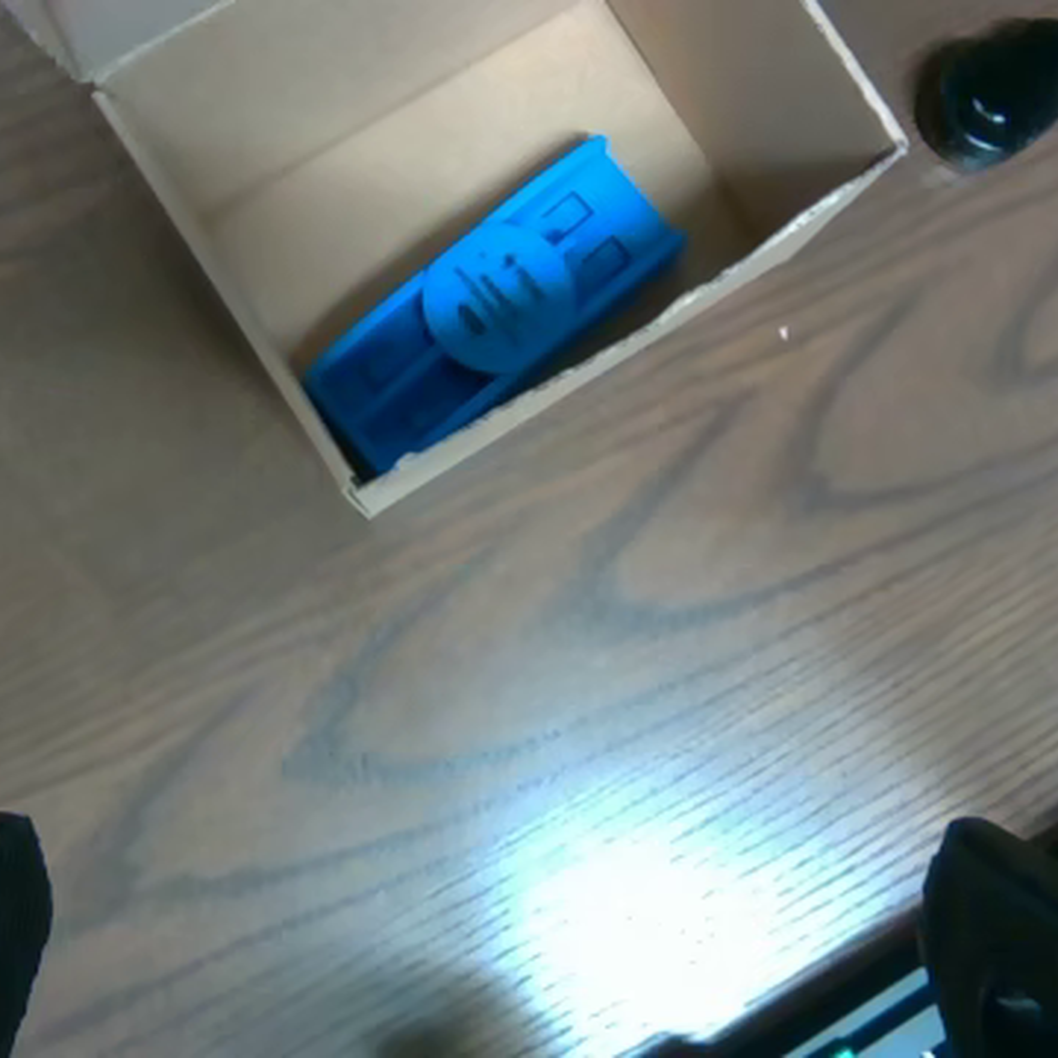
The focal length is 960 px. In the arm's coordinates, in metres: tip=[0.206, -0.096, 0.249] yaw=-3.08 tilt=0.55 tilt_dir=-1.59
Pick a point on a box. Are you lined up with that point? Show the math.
Box: pixel (336, 121)
Where the gripper would land: (436, 688)
Gap right in the image ≈ -0.041 m
Gap up in the image ≈ 0.214 m
Image right, in the arm's axes = (cos(yaw), sin(yaw)) = (cos(-3.08), sin(-3.08)) = (-0.998, -0.062)
Image up, in the arm's axes = (-sin(yaw), cos(yaw)) = (0.062, -0.998)
Move = gap right × image right + gap up × image up = -0.041 × (-0.998, -0.062) + 0.214 × (0.062, -0.998) = (0.054, -0.211) m
New position = tip + move = (0.206, -0.096) + (0.054, -0.211) = (0.260, -0.307) m
Distance to move = √(0.054² + (-0.211)²) = 0.218 m
Lined up (within 0.02 m)? 0.218 ≥ 0.02, so no
